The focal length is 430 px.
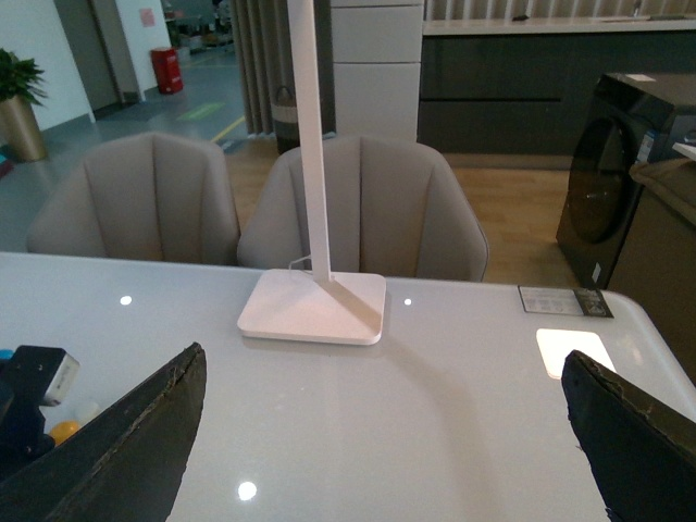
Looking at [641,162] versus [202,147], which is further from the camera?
[641,162]

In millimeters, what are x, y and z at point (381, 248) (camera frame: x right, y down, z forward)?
(71, -38, 937)

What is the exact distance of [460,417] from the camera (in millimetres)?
544

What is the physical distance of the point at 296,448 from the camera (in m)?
0.511

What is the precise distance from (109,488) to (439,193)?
866mm

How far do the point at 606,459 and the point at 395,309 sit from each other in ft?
2.135

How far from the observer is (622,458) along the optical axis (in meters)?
0.080

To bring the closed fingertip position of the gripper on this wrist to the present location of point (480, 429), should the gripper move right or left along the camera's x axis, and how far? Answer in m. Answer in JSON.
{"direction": "right", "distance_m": 0.153}

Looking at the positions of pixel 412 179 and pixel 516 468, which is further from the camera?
pixel 412 179

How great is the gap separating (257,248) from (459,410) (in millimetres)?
516

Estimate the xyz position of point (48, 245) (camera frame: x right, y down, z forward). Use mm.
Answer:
(-664, -47, 950)

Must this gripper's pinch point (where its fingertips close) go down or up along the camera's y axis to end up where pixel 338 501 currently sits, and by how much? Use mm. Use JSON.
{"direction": "down", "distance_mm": 227}

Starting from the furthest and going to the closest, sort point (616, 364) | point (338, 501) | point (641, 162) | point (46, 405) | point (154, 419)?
point (641, 162) → point (616, 364) → point (338, 501) → point (46, 405) → point (154, 419)

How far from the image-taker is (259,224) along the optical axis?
89.2cm

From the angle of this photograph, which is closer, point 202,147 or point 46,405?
point 46,405

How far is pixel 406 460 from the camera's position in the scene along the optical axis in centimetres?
49.6

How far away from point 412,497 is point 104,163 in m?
0.966

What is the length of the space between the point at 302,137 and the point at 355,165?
0.285 meters

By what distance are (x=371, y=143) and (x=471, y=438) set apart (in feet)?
1.980

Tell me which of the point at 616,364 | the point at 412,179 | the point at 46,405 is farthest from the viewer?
the point at 412,179

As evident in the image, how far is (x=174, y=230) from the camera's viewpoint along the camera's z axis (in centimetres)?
101.6

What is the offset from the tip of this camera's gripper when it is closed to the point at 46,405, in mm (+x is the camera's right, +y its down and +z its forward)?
(-245, 87, 237)

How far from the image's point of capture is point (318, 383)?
596 mm

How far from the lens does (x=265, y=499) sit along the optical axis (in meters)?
0.459

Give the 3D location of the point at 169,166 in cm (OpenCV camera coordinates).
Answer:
(-41.5, -23.0, 99.7)

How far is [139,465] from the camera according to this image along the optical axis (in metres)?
0.073

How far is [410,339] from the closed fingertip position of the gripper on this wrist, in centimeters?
58.1
